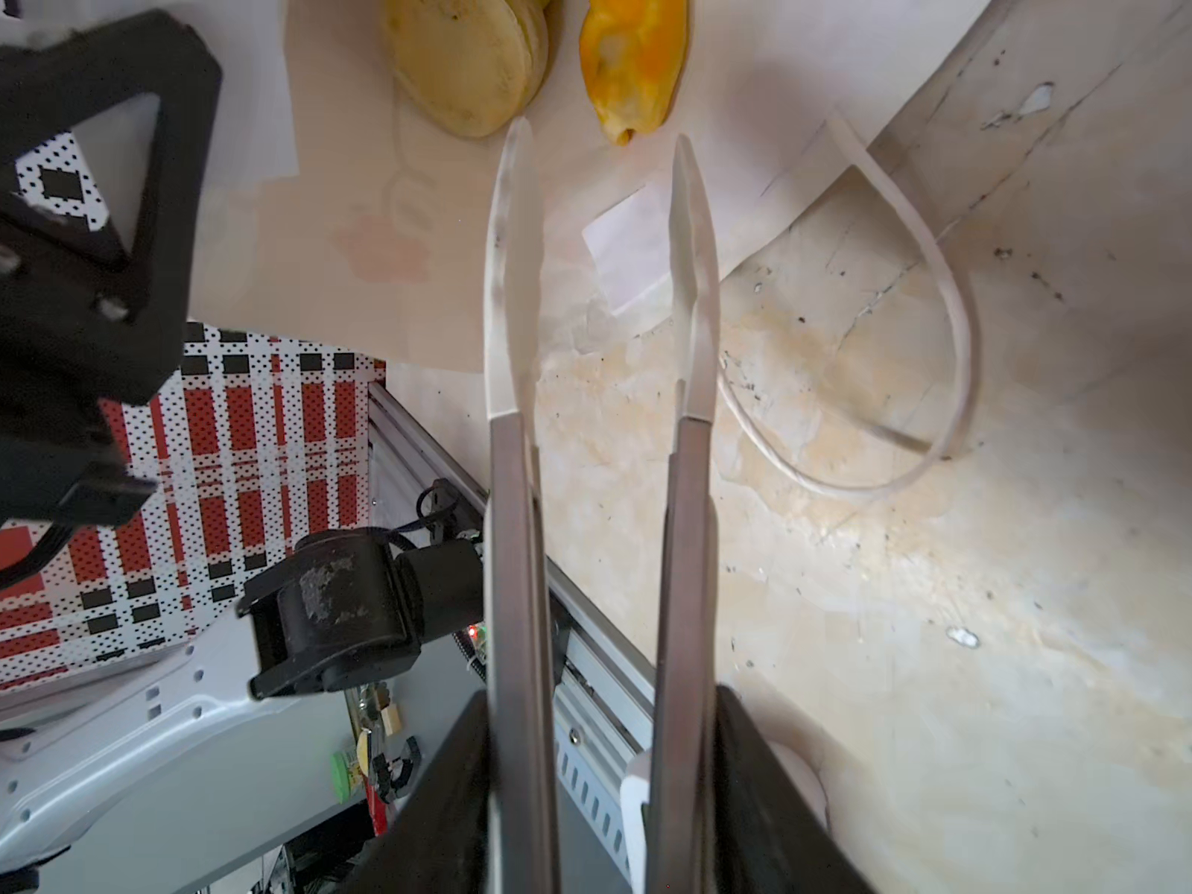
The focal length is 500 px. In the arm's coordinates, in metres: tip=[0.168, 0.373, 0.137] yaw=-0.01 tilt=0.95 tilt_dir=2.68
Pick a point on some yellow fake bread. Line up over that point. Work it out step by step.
Yellow fake bread: pixel (464, 60)
Spot straight below the gripper: (875, 567)
Gap right in the image ≈ -0.174 m
Gap up in the image ≈ 0.205 m
Image right, in the arm's axes = (cos(yaw), sin(yaw)) = (cos(-0.01), sin(-0.01)) = (1.000, -0.010)
Image up, in the arm's axes = (-sin(yaw), cos(yaw)) = (0.010, 1.000)
Move = gap right · image right + gap up · image up = -0.174 · (1.000, -0.010) + 0.205 · (0.010, 1.000) = (-0.172, 0.207) m
Target = tip + move = (0.168, 0.373) + (-0.172, 0.207) = (-0.004, 0.580) m
Length of the move = √((-0.172)² + 0.207²) = 0.269 m
Lined up to begin with (within 0.02 m)? 0.269 ≥ 0.02, so no
